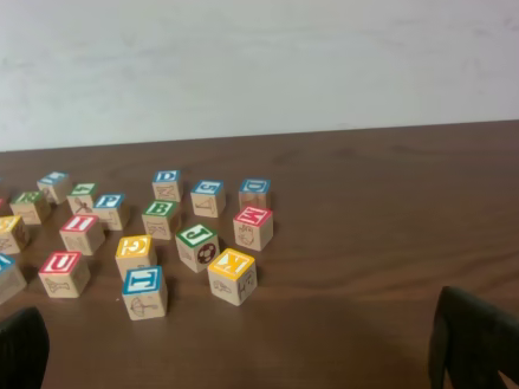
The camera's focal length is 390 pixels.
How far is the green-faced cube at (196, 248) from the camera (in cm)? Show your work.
True size ≈ 4.1 cm
Opposite edges: (179, 255), (218, 240)
Size in the image = √((218 - 179)² + (255 - 240)²) = 42 px
Depth = focal length × true size / size in the image = 390 × 4.1 / 42 = 38.1 cm
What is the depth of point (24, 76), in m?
0.605
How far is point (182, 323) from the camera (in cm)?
31.1
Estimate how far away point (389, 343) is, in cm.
27.5
